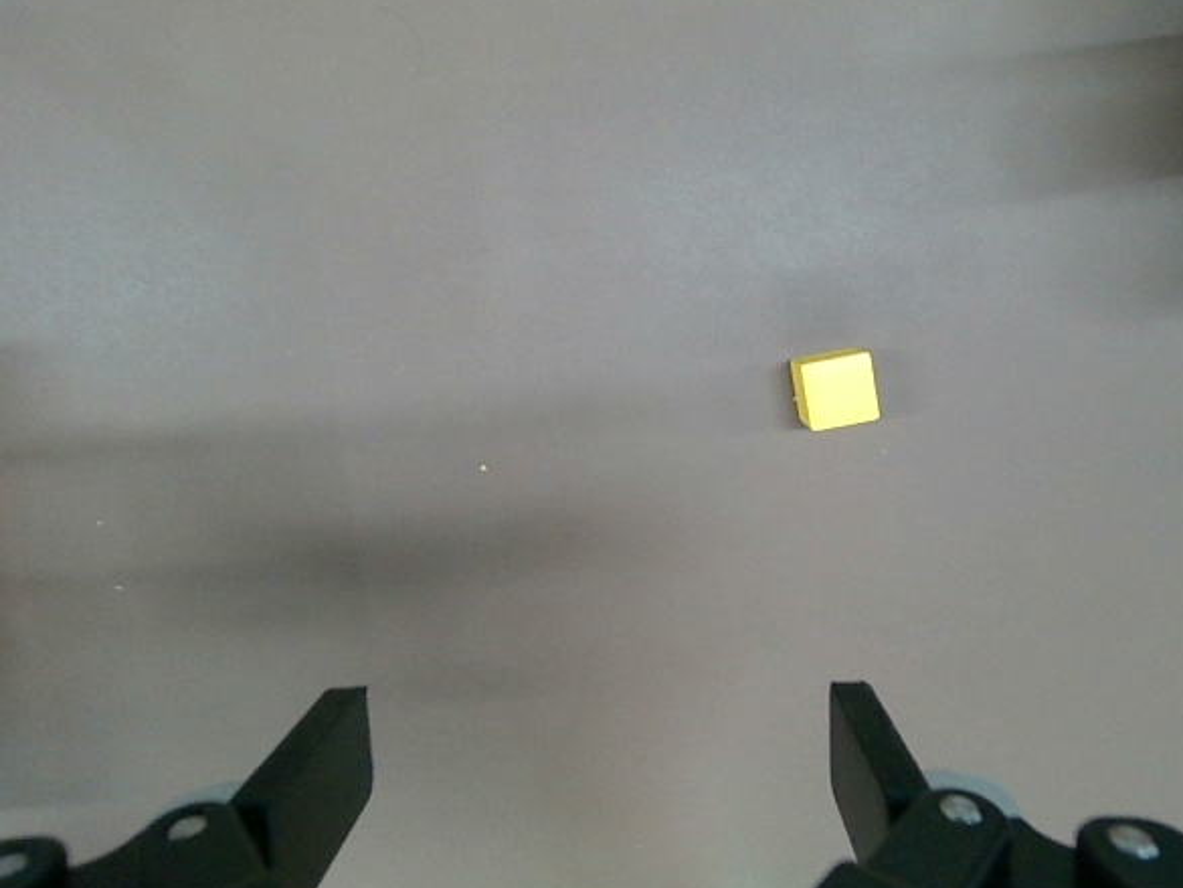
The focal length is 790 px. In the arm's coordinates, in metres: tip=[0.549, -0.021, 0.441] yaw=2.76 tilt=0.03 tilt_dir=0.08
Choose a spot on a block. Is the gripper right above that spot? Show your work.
Block: at (836, 389)
Where the gripper would land: (649, 417)
Error right in the picture ≈ 0.131 m
Error up in the picture ≈ 0.026 m
Picture right, in the arm's axes = (cos(yaw), sin(yaw)) = (cos(2.76), sin(2.76)) = (-0.928, 0.372)
Picture up, in the arm's axes = (-sin(yaw), cos(yaw)) = (-0.372, -0.928)
Move = error right · picture right + error up · picture up = 0.131 · (-0.928, 0.372) + 0.026 · (-0.372, -0.928) = (-0.131, 0.025) m
Goal = tip + move = (0.549, -0.021) + (-0.131, 0.025) = (0.418, 0.004) m
Length of the move = √((-0.131)² + 0.025²) = 0.133 m
Lined up (within 0.02 m)? 0.133 ≥ 0.02, so no
